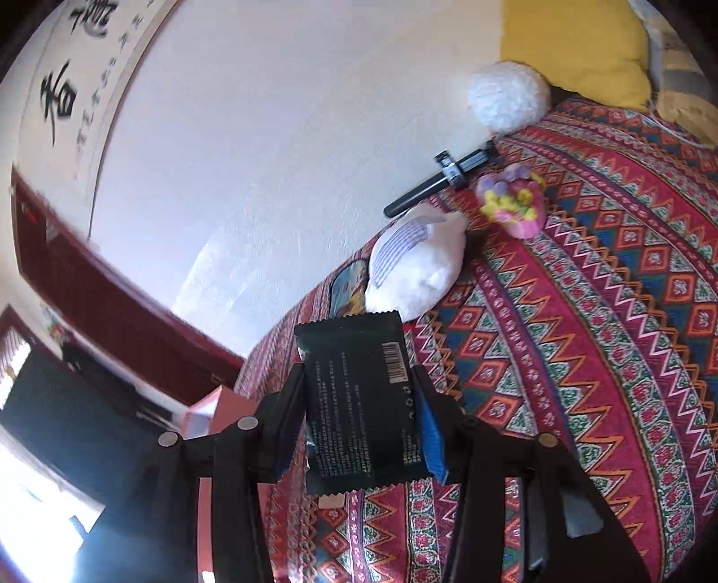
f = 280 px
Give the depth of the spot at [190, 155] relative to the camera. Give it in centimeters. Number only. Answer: 54.0
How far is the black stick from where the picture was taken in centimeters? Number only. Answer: 47.9
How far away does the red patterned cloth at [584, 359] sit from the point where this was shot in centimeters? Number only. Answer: 15.8
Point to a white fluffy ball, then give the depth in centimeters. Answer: [507, 94], 34.5 cm
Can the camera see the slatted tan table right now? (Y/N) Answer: N
